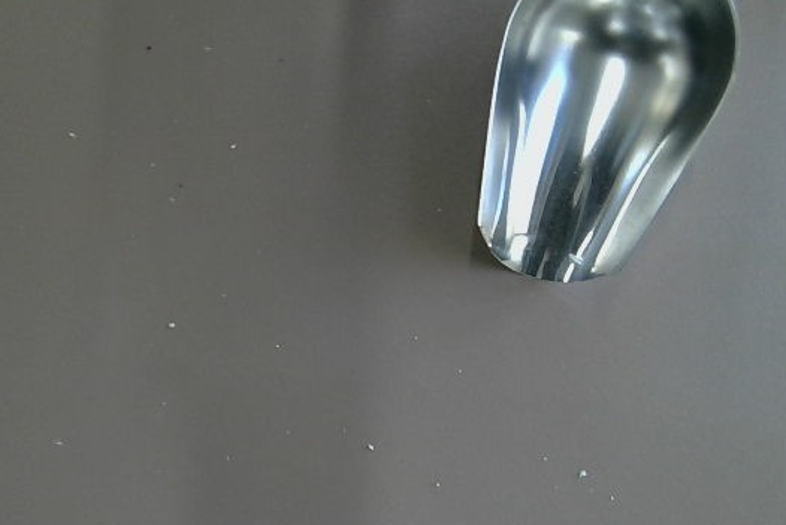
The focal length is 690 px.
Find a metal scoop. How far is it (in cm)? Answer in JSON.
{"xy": [617, 60], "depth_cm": 31.0}
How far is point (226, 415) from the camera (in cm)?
34.9
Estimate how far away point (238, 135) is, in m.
0.350
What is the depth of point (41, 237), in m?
0.360
